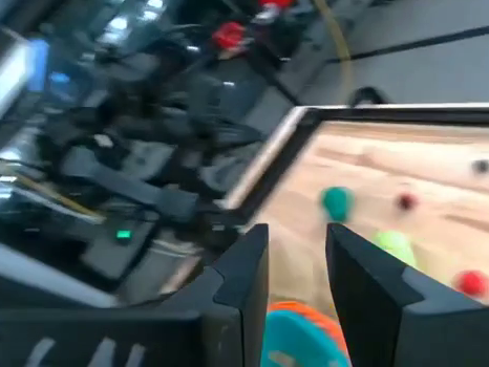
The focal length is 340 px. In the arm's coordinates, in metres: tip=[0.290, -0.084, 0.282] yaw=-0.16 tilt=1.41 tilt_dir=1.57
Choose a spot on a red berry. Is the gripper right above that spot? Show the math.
Red berry: at (473, 281)
Spot straight below the gripper: below the picture
Gap right in the picture ≈ 0.004 m
Gap up in the picture ≈ 0.139 m
Picture right, in the arm's axes = (cos(yaw), sin(yaw)) = (cos(-0.16), sin(-0.16)) = (0.987, -0.159)
Picture up, in the arm's axes = (-sin(yaw), cos(yaw)) = (0.159, 0.987)
Move = gap right × picture right + gap up × picture up = 0.004 × (0.987, -0.159) + 0.139 × (0.159, 0.987) = (0.026, 0.137) m
New position = tip + move = (0.290, -0.084) + (0.026, 0.137) = (0.316, 0.053) m
Length of the move = √(0.026² + 0.137²) = 0.139 m
Lined up (within 0.02 m)? 0.139 ≥ 0.02, so no
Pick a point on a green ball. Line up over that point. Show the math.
Green ball: at (338, 195)
Spot straight below the gripper: below the picture
Gap right in the picture ≈ -0.096 m
Gap up in the picture ≈ 0.346 m
Picture right, in the arm's axes = (cos(yaw), sin(yaw)) = (cos(-0.16), sin(-0.16)) = (0.987, -0.159)
Picture up, in the arm's axes = (-sin(yaw), cos(yaw)) = (0.159, 0.987)
Move = gap right × picture right + gap up × picture up = -0.096 × (0.987, -0.159) + 0.346 × (0.159, 0.987) = (-0.040, 0.357) m
New position = tip + move = (0.290, -0.084) + (-0.040, 0.357) = (0.250, 0.273) m
Length of the move = √((-0.040)² + 0.357²) = 0.359 m
Already lined up (within 0.02 m)? 0.359 ≥ 0.02, so no
